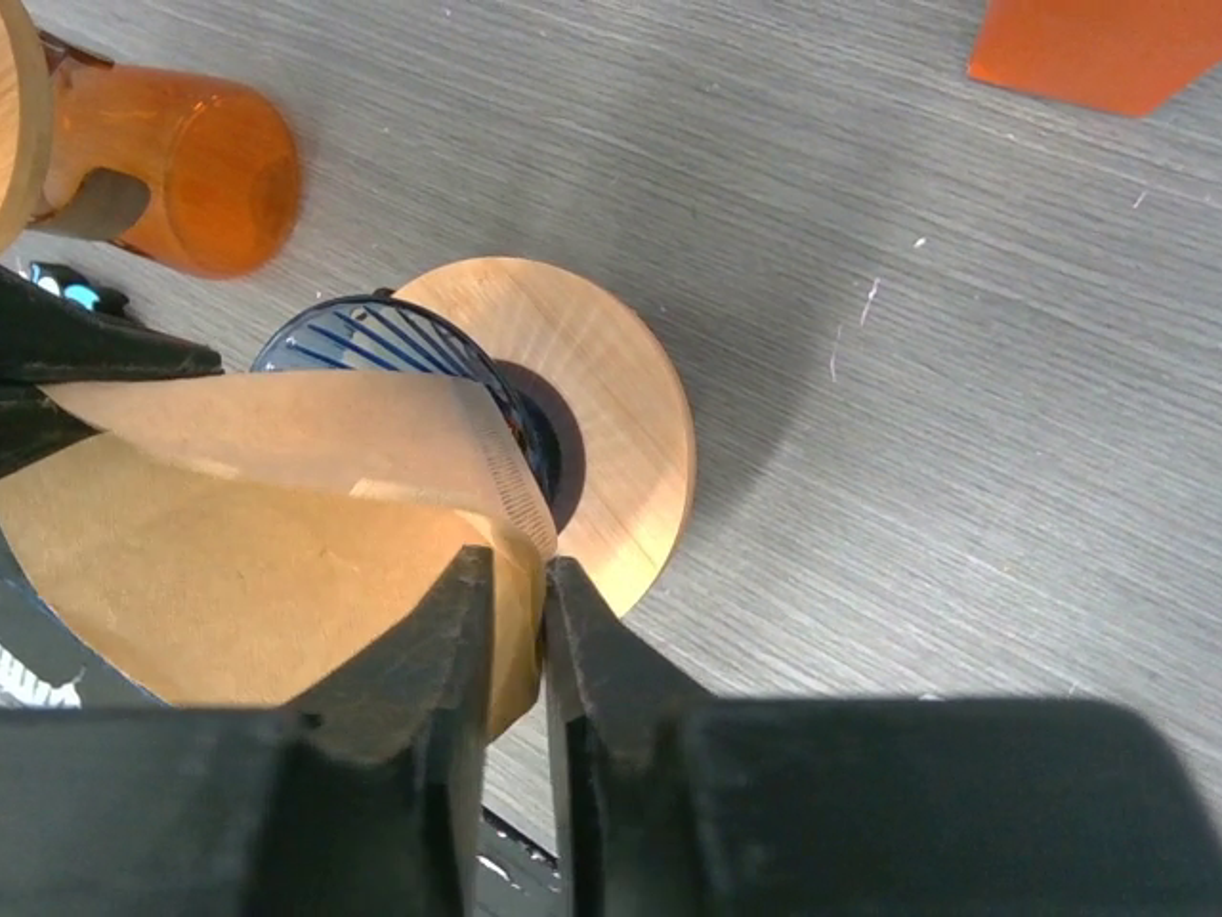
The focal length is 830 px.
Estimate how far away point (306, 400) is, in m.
0.15
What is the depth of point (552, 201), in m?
0.33
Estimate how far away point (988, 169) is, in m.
0.27
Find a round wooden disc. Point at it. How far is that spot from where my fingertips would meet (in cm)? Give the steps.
Where the fingertips would meet: at (515, 569), depth ~ 14.9 cm
Round wooden disc: at (550, 325), depth ~ 23.6 cm
Forward = object depth - fingertip depth = 23.6 - 14.9 = 8.7 cm
Right of the fingertips ~ 0.8 cm
Down from the fingertips ~ -5.9 cm
Straight-line distance = sqrt(forward**2 + right**2 + down**2) = sqrt(8.7**2 + 0.8**2 + (-5.9)**2) = 10.5 cm
